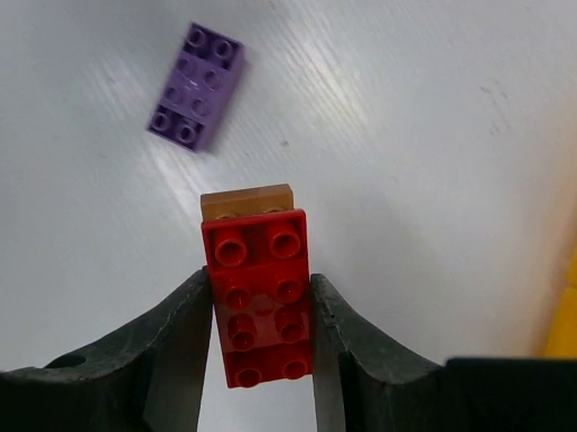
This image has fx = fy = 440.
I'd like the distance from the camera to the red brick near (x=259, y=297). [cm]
13.9 cm.
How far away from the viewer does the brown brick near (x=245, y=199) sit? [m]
It's 0.149 m away.
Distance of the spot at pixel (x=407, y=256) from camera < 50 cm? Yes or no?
yes
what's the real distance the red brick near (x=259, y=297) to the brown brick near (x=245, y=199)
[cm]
My estimate is 3.3 cm.
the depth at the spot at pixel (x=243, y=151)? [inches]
Depth: 9.9 in.
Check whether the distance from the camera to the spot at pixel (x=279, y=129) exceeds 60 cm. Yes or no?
no
